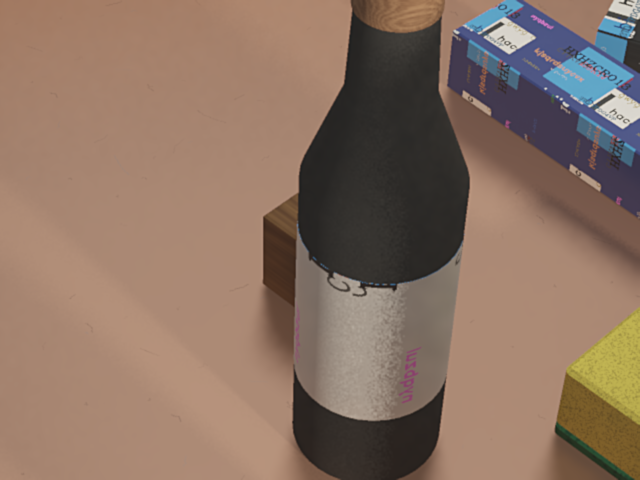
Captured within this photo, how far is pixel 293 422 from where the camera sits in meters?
0.693

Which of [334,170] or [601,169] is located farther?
[601,169]

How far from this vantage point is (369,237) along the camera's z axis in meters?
0.584

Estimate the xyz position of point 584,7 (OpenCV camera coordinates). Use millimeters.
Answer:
(138, -121, 901)

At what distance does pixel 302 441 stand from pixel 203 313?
86 millimetres

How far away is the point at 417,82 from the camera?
556mm

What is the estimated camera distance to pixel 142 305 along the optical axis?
2.444 feet

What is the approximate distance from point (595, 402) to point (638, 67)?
0.239 m

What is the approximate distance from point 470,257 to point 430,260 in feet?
0.575

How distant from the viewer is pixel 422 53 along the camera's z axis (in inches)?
21.62

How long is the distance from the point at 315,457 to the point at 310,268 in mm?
103

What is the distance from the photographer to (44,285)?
75.1cm

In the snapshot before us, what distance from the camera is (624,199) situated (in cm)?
79.1

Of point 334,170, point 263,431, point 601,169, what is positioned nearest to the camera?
point 334,170

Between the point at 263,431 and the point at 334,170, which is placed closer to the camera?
the point at 334,170

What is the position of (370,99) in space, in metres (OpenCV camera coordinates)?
(0.016, -0.046, 0.561)

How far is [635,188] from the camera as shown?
0.782 metres

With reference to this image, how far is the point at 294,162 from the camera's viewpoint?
81.1 cm

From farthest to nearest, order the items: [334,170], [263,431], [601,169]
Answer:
1. [601,169]
2. [263,431]
3. [334,170]

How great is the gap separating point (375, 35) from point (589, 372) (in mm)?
194

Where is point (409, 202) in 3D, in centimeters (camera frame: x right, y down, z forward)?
(3.0, -1.3, 57.9)

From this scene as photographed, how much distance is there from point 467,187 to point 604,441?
14.0cm

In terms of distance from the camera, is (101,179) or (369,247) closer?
(369,247)
